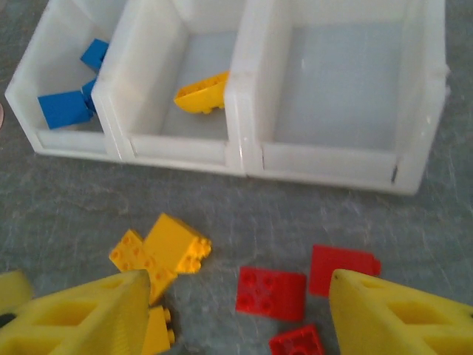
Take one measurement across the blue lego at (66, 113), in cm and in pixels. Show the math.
Real size ≈ 3.2 cm
Edges: (62, 93), (69, 125)
Size in pixels = √((69 − 62)² + (125 − 93)²) = 33 px
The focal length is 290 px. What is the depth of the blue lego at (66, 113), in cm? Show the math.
Distance from the camera = focal length × real size / size in pixels = 290 × 3.2 / 33 = 28.1 cm
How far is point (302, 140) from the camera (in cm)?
25.4
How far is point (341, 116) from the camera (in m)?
0.251
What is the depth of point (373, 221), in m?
0.219
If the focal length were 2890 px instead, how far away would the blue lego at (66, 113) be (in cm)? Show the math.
Distance from the camera = focal length × real size / size in pixels = 2890 × 3.2 / 33 = 280.2 cm
